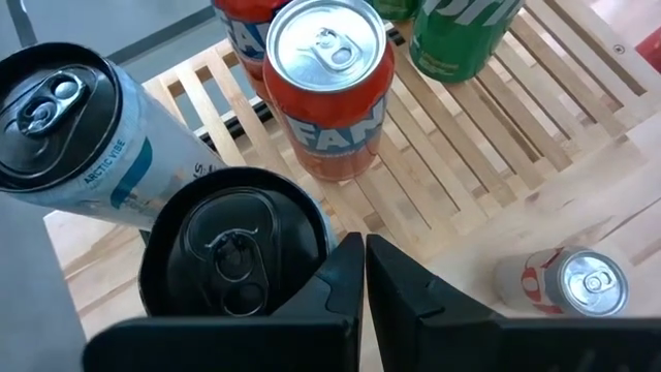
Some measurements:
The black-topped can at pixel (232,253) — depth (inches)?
3.7 in
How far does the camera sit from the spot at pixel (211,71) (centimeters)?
29.4 cm
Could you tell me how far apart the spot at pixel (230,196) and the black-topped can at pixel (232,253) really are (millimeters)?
17 mm
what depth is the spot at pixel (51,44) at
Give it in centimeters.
11.4 cm
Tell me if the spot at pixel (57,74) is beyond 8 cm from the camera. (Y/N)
Y
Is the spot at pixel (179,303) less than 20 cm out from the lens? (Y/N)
Y
